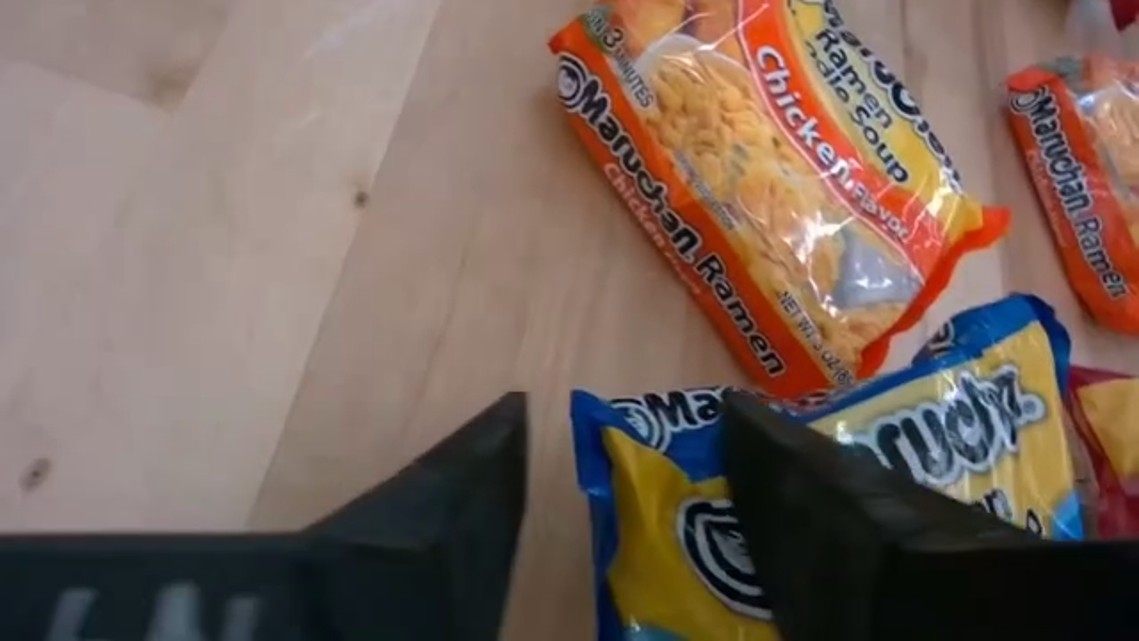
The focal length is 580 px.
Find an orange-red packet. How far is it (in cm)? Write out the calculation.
Pixel: (1074, 97)
Edge pixels: (1073, 59), (1073, 285)
Apparent span = 285 - 59 = 226 px
True span ≈ 10.0 cm
Depth = focal length · true span / apparent span = 580 · 10.0 / 226 = 25.7 cm
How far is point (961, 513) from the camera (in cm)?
6.2
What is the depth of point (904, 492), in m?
0.067
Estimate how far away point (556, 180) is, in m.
0.165
